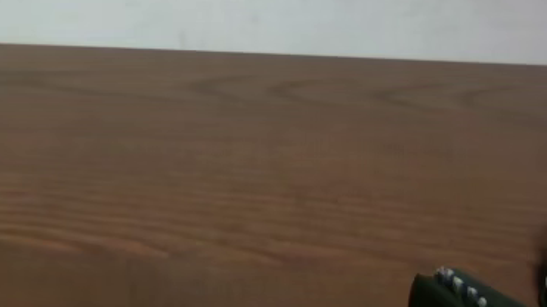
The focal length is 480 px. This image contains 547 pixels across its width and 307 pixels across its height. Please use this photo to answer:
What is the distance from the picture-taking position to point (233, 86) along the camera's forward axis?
53.3 centimetres

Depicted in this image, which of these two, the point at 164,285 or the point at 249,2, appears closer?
the point at 164,285

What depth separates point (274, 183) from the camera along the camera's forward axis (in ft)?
1.307

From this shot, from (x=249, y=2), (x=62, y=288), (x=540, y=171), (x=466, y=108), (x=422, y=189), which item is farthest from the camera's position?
(x=249, y=2)

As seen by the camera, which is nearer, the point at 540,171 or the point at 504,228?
the point at 504,228

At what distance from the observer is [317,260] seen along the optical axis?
13.21 inches

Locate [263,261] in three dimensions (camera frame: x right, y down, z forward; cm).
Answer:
(-0.8, 7.2, 32.8)

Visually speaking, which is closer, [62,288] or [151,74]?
[62,288]

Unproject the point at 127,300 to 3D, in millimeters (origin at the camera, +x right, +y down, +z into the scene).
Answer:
(-90, 90, 288)

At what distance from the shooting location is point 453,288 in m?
0.094

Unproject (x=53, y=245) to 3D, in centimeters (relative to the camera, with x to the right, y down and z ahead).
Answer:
(-15.1, 6.4, 31.4)

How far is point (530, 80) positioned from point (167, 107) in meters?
0.431

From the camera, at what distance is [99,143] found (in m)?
0.416

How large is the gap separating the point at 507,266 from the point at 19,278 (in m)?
0.324

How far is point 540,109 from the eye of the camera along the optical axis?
1.809 ft

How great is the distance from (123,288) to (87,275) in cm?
2.6

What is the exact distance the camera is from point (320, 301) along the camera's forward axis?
30.7 centimetres

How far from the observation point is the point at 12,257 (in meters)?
0.301

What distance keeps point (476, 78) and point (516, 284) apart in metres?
0.325

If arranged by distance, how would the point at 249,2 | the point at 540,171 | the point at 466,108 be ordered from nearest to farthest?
1. the point at 540,171
2. the point at 466,108
3. the point at 249,2

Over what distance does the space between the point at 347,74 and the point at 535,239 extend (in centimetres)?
27.7

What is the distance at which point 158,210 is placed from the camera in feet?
1.166

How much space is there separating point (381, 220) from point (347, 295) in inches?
3.16
